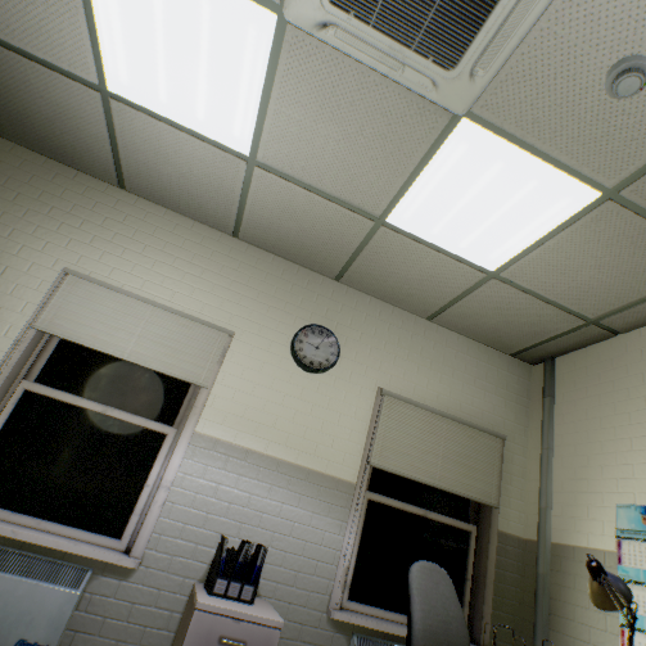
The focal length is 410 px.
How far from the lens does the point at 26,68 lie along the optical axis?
273 cm

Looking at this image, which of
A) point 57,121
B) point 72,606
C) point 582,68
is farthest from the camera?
point 57,121

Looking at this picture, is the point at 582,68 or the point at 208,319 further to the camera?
the point at 208,319

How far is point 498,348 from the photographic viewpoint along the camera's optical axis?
4174 millimetres

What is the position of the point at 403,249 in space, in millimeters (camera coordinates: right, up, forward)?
(644, 579, 3246)

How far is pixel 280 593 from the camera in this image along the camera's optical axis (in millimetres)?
2856

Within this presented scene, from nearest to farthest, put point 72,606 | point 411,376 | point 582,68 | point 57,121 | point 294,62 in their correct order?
point 582,68, point 294,62, point 72,606, point 57,121, point 411,376

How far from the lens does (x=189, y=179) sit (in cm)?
322

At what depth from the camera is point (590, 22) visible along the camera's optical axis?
169 cm

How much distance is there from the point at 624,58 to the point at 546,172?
2.10 feet

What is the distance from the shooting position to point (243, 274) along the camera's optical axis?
3662 mm

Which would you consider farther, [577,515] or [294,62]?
[577,515]

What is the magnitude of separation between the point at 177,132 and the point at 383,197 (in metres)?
1.46

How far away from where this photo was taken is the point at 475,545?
351cm

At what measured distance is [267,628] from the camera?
89.7 inches

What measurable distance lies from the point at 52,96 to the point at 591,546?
16.4 feet

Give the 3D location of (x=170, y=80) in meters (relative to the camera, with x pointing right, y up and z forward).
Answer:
(-0.91, 1.45, 2.50)

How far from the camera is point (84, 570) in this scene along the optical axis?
8.39 feet

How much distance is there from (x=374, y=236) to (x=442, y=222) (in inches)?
21.6

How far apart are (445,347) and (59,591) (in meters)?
3.46

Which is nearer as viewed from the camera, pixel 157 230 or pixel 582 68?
pixel 582 68

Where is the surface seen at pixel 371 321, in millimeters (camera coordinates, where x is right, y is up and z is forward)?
(469, 12, 3895)

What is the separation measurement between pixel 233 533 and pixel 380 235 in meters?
2.44
